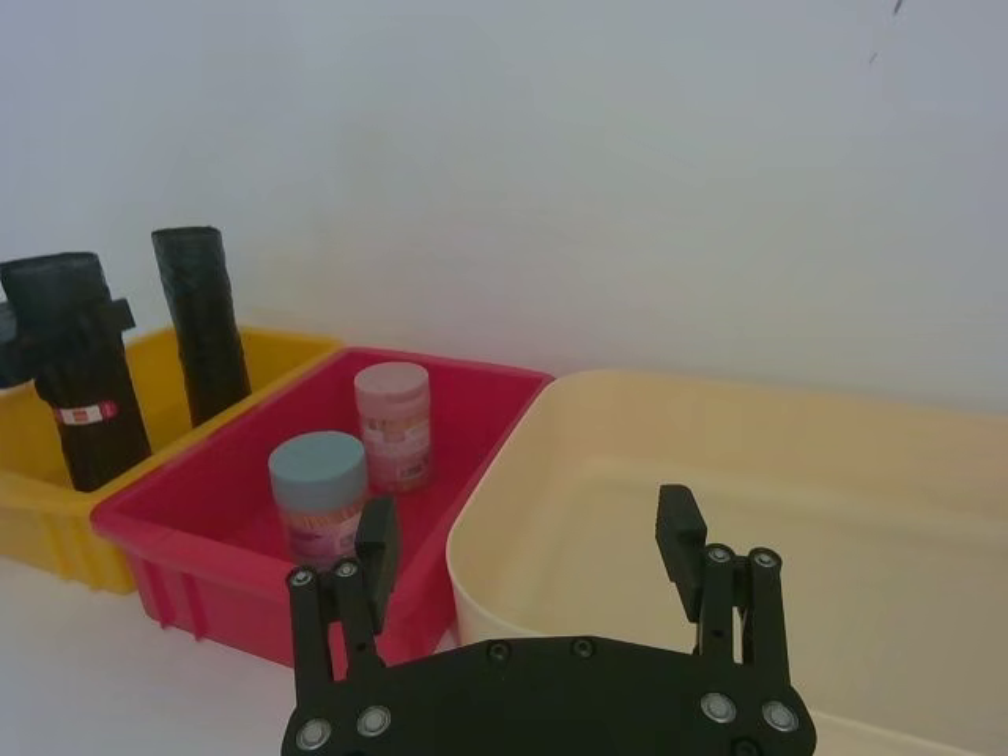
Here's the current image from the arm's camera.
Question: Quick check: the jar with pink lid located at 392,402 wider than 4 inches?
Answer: No.

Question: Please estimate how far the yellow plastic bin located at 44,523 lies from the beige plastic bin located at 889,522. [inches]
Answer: 19.7 inches.

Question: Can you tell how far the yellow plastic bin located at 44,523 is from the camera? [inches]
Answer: 13.0 inches.

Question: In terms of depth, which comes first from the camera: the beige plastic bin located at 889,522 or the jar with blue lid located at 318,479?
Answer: The jar with blue lid.

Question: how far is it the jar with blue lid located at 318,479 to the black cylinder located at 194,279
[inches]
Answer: 8.6 inches.

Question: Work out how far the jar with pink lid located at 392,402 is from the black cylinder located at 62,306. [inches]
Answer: 7.4 inches.

